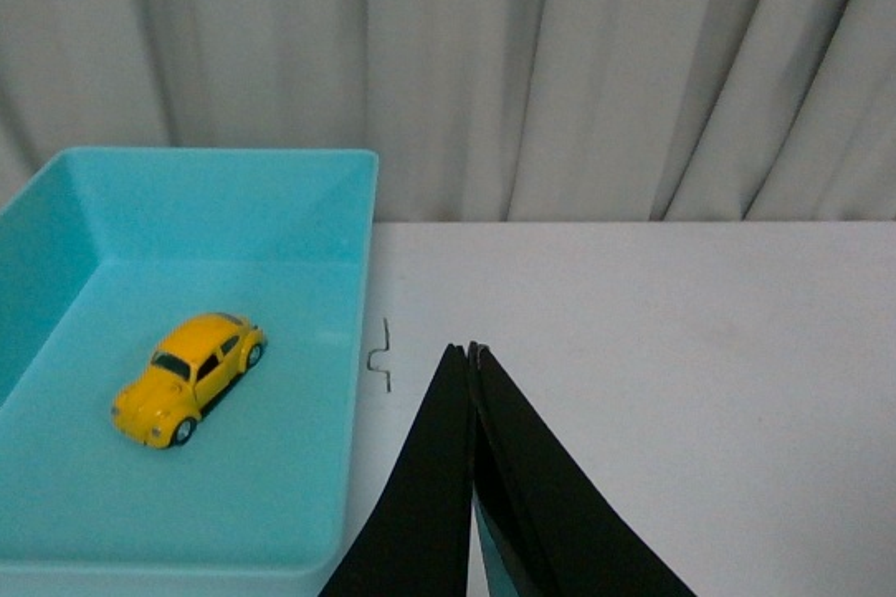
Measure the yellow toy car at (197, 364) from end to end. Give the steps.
Real span ≈ 9.6 cm
Edges: (132, 438), (242, 316)
Apparent span = √((242 − 132)² + (438 − 316)²) = 164 px
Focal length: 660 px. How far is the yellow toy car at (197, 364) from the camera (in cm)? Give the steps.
Depth = focal length × real span / apparent span = 660 × 9.6 / 164 = 38.6 cm
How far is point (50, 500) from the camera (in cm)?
36.2
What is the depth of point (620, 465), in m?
0.395
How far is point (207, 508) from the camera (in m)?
0.356
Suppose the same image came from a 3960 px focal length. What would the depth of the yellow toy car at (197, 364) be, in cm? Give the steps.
Depth = focal length × real span / apparent span = 3960 × 9.6 / 164 = 231.8 cm
